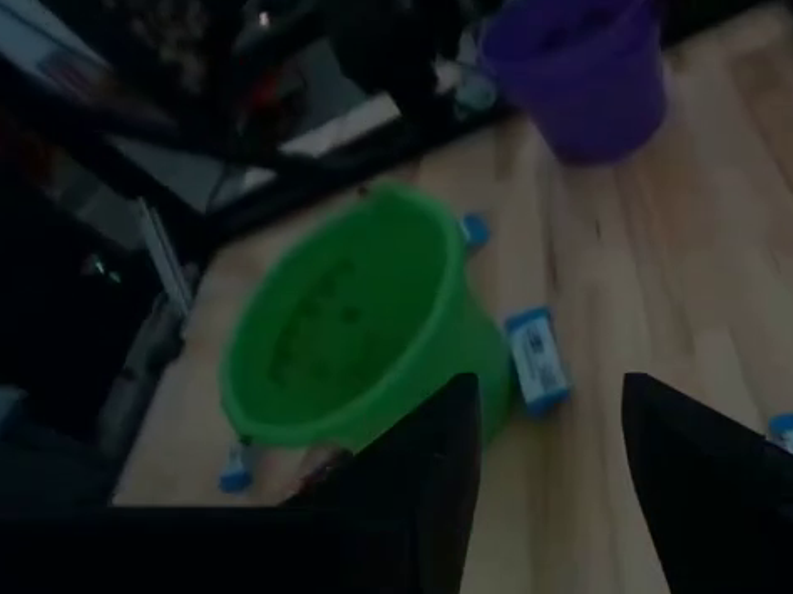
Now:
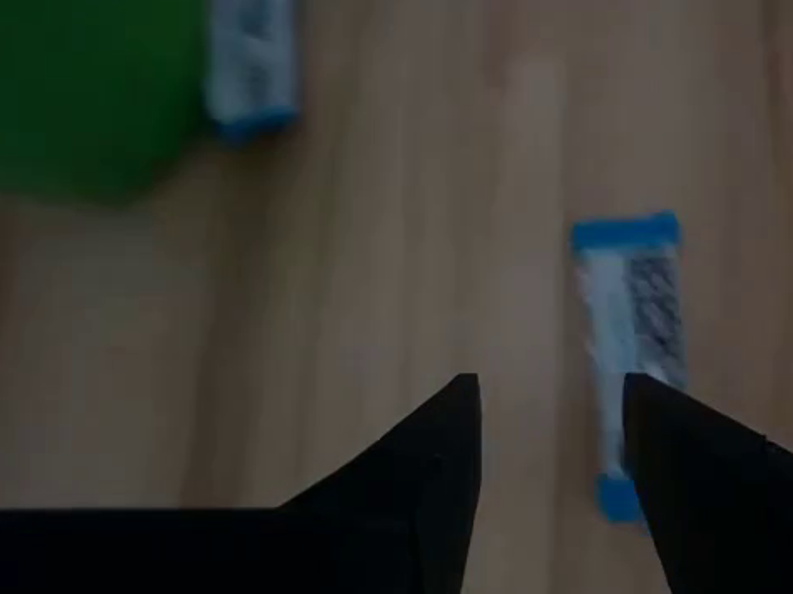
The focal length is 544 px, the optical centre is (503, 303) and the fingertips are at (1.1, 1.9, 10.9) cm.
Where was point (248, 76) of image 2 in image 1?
[538, 373]
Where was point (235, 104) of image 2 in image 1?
[535, 390]
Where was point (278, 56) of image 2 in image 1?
[551, 360]
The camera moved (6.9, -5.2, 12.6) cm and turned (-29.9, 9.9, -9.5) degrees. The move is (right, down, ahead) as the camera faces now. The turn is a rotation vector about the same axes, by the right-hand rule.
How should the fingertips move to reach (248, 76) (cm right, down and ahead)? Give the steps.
Match in image 1: (538, 373)
Lens distortion: small
With the camera's turn undone = (538, 373) rotated by (29.9, -9.9, 9.5) degrees = (453, 74)
Shift in x = 453 - 248 = 205 px
Pixels from centre = 453 - 503 = -50 px
Depth = (focal length * move right - pixels from centre * move ahead) / shift = (544 * 6.9 - (-50) * 12.6) / 205 = (3753.6 - (-630)) / 205 = 4383.6 / 205 = 21.4 cm
Right of the camera ≈ -10.2 cm
Down from the camera ≈ -9.0 cm
From the fingertips = (right, down, depth) - fingertips = (-10.2, -9.0, 21.4) - (1.1, 1.9, 10.9) = (-11.3, -10.9, 10.5) cm
If I closed now, would that point be between the fingertips? no
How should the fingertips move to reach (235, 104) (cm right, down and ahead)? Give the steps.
Match in image 1: (535, 390)
Lens distortion: small
With the camera's turn undone = (535, 390) rotated by (29.9, -9.9, 9.5) degrees = (447, 93)
Shift in x = 447 - 235 = 212 px
Pixels from centre = 447 - 503 = -56 px
Depth = (focal length * move right - pixels from centre * move ahead) / shift = (544 * 6.9 - (-56) * 12.6) / 212 = (3753.6 - (-705.6)) / 212 = 4459.2 / 212 = 21.0 cm
Right of the camera ≈ -10.5 cm
Down from the camera ≈ -7.8 cm
From the fingertips = (right, down, depth) - fingertips = (-10.5, -7.8, 21.0) - (1.1, 1.9, 10.9) = (-11.6, -9.7, 10.1) cm
If I closed now, would that point be between the fingertips? no
